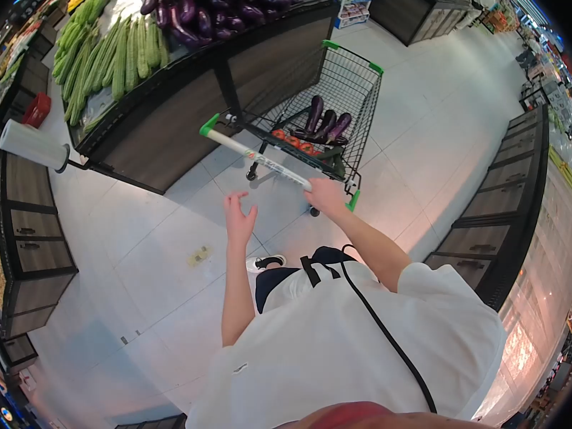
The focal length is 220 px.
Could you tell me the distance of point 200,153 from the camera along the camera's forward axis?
4.626ft

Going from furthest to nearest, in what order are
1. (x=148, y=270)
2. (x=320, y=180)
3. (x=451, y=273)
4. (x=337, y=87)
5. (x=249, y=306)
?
(x=148, y=270) → (x=337, y=87) → (x=320, y=180) → (x=249, y=306) → (x=451, y=273)

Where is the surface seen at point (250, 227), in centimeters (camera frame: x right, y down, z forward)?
(-8.7, 3.1, 53.9)

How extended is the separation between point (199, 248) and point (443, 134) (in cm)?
228.0

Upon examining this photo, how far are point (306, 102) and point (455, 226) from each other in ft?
5.159

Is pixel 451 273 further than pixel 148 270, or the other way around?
pixel 148 270

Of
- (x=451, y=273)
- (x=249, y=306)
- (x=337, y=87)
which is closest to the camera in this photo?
(x=451, y=273)

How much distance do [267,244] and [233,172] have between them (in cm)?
55.2

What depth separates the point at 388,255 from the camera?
1.397 ft

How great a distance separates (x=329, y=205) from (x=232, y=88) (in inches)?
34.72

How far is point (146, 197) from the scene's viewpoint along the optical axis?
4.641 ft

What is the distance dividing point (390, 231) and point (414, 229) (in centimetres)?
23.4

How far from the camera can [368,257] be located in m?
0.460

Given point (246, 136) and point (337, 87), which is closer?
point (337, 87)

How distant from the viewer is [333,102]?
3.699ft

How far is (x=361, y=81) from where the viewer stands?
100.9 centimetres

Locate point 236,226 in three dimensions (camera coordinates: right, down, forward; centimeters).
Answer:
(-12.1, 3.0, 52.8)

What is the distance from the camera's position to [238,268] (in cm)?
48.7

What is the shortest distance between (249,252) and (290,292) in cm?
94.0

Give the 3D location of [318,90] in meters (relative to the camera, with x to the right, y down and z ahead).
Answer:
(0.196, -0.720, 1.129)

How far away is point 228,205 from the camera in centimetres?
55.4

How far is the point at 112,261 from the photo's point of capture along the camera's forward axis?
1.242 metres
